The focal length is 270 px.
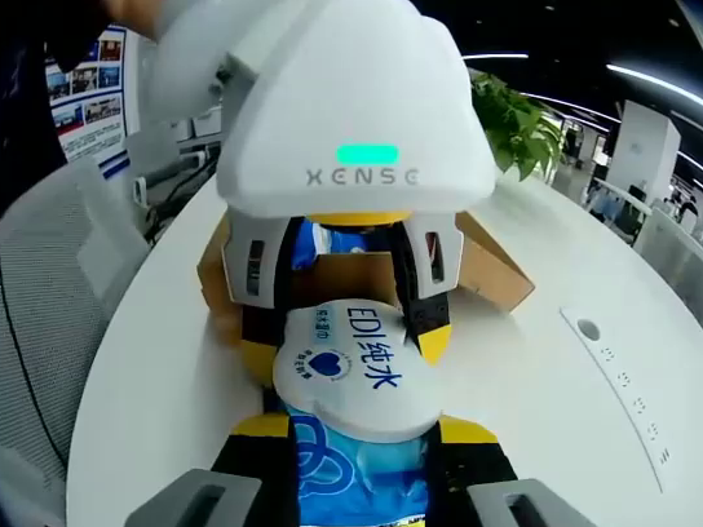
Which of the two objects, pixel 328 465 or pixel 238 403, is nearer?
pixel 328 465

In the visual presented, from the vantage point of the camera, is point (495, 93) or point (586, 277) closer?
point (586, 277)

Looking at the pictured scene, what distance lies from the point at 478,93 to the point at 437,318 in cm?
54.5

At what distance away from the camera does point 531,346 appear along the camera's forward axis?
23.1cm

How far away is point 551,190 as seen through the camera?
814 mm

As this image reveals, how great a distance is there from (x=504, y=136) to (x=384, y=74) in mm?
566

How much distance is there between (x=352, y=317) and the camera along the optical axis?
0.463 ft

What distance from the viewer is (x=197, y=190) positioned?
1768mm

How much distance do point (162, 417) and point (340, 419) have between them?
0.182 meters

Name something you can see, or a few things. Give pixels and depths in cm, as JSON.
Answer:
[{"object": "open cardboard shoe box", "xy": [489, 265], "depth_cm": 20.4}, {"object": "potted plant", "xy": [516, 123], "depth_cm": 43.5}]

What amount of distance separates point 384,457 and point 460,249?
0.096 m

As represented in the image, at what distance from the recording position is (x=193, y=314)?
0.253 metres

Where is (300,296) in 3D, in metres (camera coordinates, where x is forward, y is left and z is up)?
(0.198, 0.038, -0.024)

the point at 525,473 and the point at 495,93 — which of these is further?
the point at 495,93

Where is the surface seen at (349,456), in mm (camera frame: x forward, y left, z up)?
(78, 2, -67)

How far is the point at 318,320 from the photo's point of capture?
137 millimetres

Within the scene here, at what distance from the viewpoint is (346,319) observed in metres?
0.139

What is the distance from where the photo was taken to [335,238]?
10.52 inches
